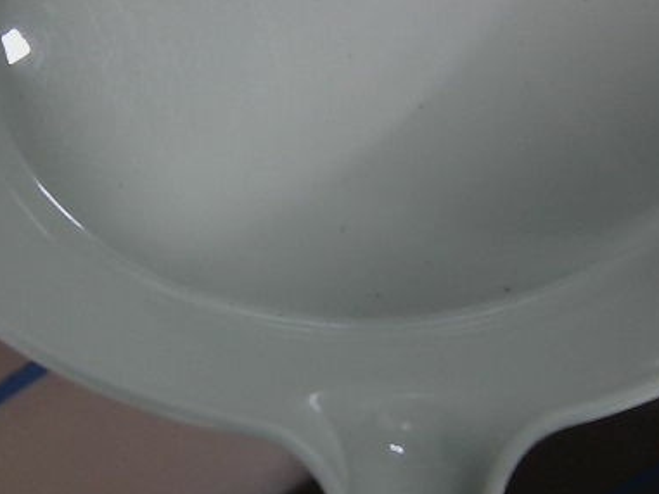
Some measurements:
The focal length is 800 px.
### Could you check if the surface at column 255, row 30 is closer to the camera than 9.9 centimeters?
No

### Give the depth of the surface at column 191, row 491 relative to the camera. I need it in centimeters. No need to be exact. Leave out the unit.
43

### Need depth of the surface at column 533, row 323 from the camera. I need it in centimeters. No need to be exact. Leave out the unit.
19

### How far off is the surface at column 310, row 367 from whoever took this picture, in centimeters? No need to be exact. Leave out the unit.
18

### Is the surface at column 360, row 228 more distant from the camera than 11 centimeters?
Yes

